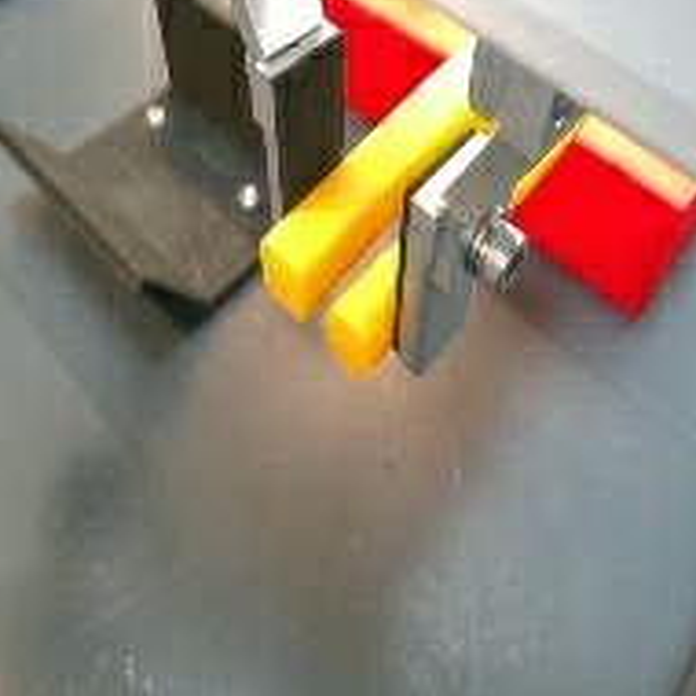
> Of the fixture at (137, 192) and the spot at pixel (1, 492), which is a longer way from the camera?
the fixture at (137, 192)
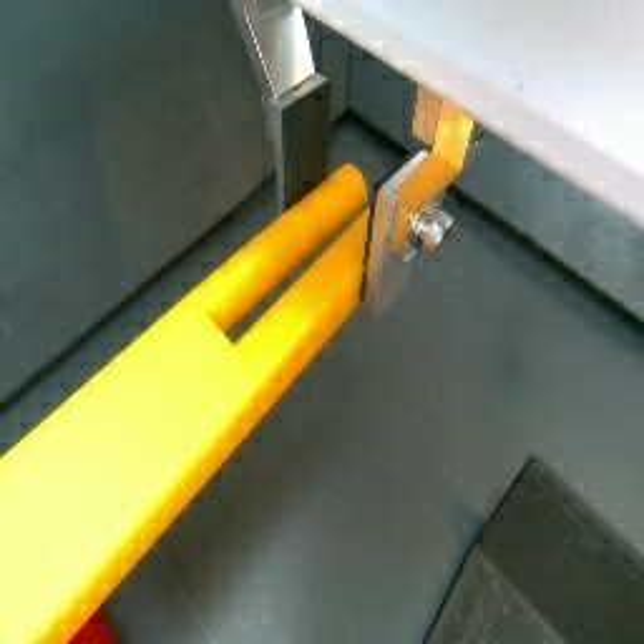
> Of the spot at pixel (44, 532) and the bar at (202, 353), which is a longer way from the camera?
the bar at (202, 353)
